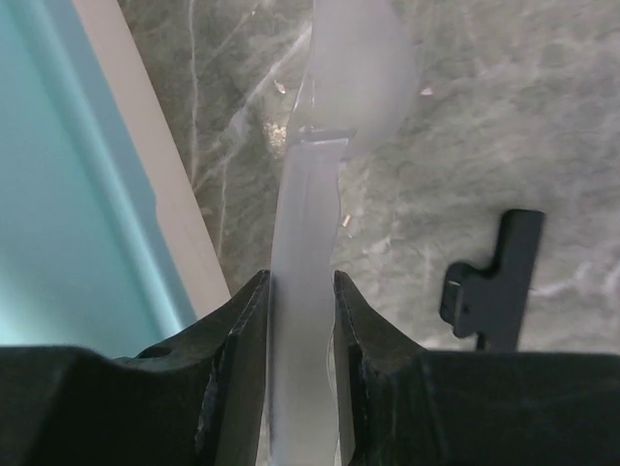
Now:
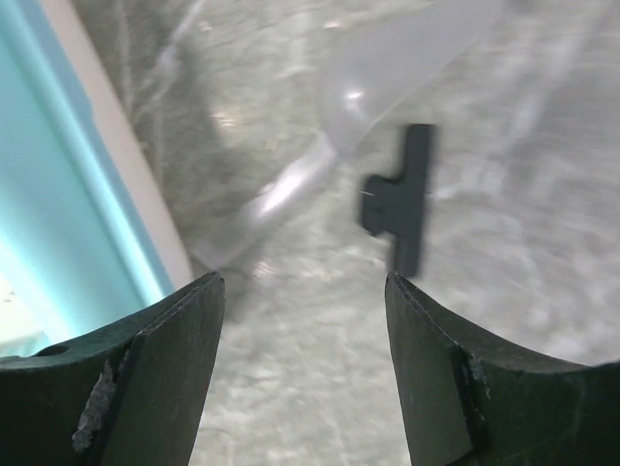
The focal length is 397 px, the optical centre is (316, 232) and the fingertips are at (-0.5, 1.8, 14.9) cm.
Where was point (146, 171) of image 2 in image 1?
[204, 240]
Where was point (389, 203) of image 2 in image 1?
[480, 298]
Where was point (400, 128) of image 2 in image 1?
[499, 212]
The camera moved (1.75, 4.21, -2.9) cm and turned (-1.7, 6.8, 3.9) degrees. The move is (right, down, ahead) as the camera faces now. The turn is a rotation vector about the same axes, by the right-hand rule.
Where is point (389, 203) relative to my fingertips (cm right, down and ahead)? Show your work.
In image 1: (480, 298)
Lens distortion: small
Corrected for the turn = (480, 298) rotated by (1.7, -6.8, -3.9) degrees = (430, 274)
Parallax in y = 274 - 203 = 71 px
Pixels from centre = 274 - 232 = 42 px
Depth = (focal length × move down - pixels from centre × move ahead) / parallax = (397 × 4.21 - 42 × (-2.9)) / 71 = (1671.37 - (-121.8)) / 71 = 1793.17 / 71 = 25.3 cm
Right of the camera = (x - centre x) × depth / focal length = (389 - 316) × 25.3 / 397 = 4.7 cm
Down from the camera = (y - centre y) × depth / focal length = (203 - 232) × 25.3 / 397 = -1.8 cm
Offset = (right, down, depth) - fingertips = (4.7, -1.8, 25.3) - (-0.5, 1.8, 14.9) = (5.2, -3.6, 10.4) cm
Between the fingers? no
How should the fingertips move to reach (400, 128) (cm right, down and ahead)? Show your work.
In image 1: (499, 212)
Lens distortion: small
Corrected for the turn = (499, 212) rotated by (1.7, -6.8, -3.9) degrees = (443, 191)
Parallax in y = 191 - 128 = 63 px
Pixels from centre = 191 - 232 = -41 px
Depth = (focal length × move down - pixels from centre × move ahead) / parallax = (397 × 4.21 - (-41) × (-2.9)) / 63 = (1671.37 - 118.9) / 63 = 1552.47 / 63 = 24.6 cm
Right of the camera = (x - centre x) × depth / focal length = (400 - 316) × 24.6 / 397 = 5.2 cm
Down from the camera = (y - centre y) × depth / focal length = (128 - 232) × 24.6 / 397 = -6.4 cm
Offset = (right, down, depth) - fingertips = (5.2, -6.4, 24.6) - (-0.5, 1.8, 14.9) = (5.7, -8.2, 9.7) cm
Between the fingers? no
